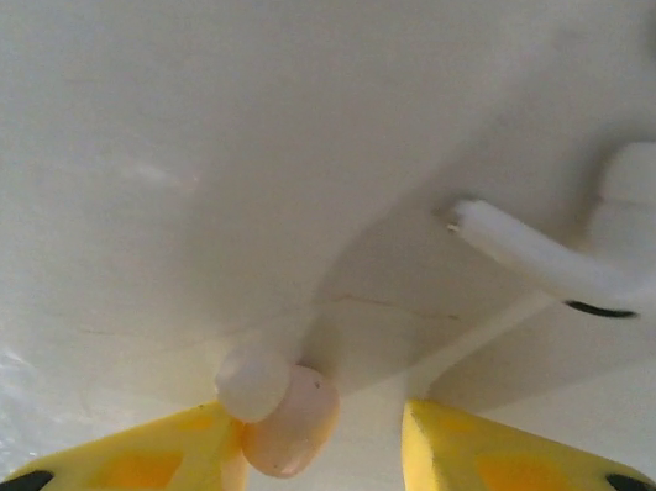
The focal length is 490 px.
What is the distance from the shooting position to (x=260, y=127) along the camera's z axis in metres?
0.07

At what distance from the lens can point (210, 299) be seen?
82mm

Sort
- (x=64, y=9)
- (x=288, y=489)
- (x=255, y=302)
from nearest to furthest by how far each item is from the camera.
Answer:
1. (x=64, y=9)
2. (x=255, y=302)
3. (x=288, y=489)

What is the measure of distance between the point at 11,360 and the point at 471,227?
9.0 cm

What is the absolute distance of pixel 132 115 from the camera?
67 mm

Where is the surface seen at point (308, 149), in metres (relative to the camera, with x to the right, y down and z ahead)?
(-0.003, -0.013, 0.067)

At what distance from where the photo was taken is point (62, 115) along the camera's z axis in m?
0.07

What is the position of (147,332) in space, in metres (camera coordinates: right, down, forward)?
(-0.033, 0.016, 0.087)

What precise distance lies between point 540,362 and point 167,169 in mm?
68

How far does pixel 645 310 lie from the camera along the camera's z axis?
6.2 cm

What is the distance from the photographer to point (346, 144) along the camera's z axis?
0.219 ft

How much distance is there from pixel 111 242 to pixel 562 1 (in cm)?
7.1

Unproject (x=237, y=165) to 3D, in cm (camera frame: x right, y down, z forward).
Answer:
(-1.3, -1.1, 6.9)

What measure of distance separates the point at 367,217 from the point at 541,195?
0.02 meters

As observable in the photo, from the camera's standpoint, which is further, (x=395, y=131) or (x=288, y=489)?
(x=288, y=489)

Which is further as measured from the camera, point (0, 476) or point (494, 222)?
point (0, 476)

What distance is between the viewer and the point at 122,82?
6.5 centimetres

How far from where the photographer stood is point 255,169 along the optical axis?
2.74 inches

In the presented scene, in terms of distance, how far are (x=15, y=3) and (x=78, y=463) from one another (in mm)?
61

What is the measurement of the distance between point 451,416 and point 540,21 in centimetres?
6.0

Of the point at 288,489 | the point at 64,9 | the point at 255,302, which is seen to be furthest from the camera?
the point at 288,489

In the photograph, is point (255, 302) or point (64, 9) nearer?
point (64, 9)

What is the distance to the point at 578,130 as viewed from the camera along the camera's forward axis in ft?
0.21
